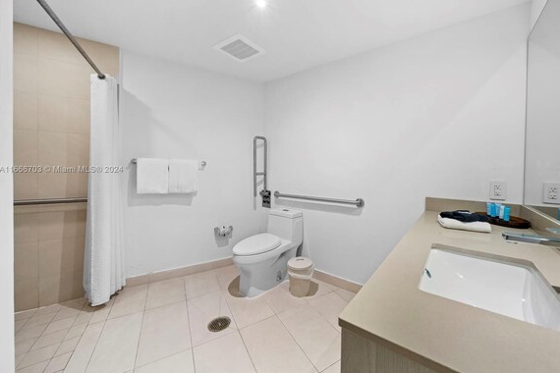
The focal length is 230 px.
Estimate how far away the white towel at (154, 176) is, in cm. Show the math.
Opposite edges: (152, 158), (152, 194)
True size ~ 32.2 cm
Size in pixels = 194 - 158 = 36 px
Distance from the camera = focal length * true size / size in pixels = 230 * 32.2 / 36 = 205.7 cm
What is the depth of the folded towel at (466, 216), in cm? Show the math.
Opposite edges: (439, 215), (487, 217)
True size ~ 27.3 cm
Size in pixels = sqrt((487 - 439)**2 + (217 - 215)**2) = 48 px
Distance from the camera = focal length * true size / size in pixels = 230 * 27.3 / 48 = 130.8 cm
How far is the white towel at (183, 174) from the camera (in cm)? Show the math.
Opposite edges: (183, 159), (183, 193)
True size ~ 33.2 cm
Size in pixels = 193 - 159 = 34 px
Distance from the camera = focal length * true size / size in pixels = 230 * 33.2 / 34 = 224.6 cm
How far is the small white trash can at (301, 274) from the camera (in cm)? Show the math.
Opposite edges: (300, 256), (300, 297)
True size ~ 34.8 cm
Size in pixels = 297 - 256 = 41 px
Distance from the camera = focal length * true size / size in pixels = 230 * 34.8 / 41 = 195.2 cm
